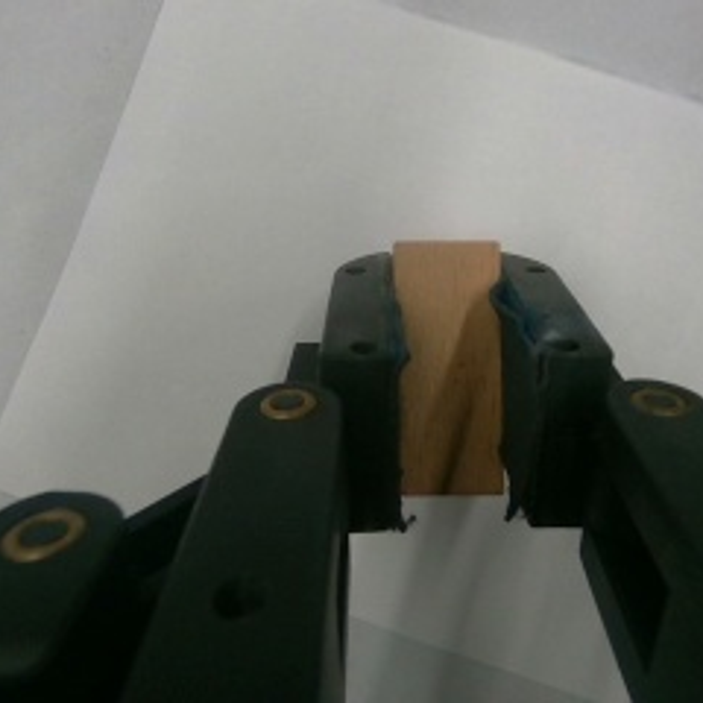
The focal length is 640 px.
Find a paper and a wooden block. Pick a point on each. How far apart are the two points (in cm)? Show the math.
Paper: at (341, 127), depth: about 11.4 cm
Wooden block: at (446, 270), depth: about 9.8 cm
Offset in the image plane: about 3.3 cm
Depth offset = 11.4 - 9.8 = 1.6 cm
Total distance = sqrt(offset in the image plane^2 + depth offset^2) = sqrt(3.3^2 + 1.6^2) = 3.7 cm
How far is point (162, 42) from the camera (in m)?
0.12
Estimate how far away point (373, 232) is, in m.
0.11
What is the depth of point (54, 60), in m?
0.12
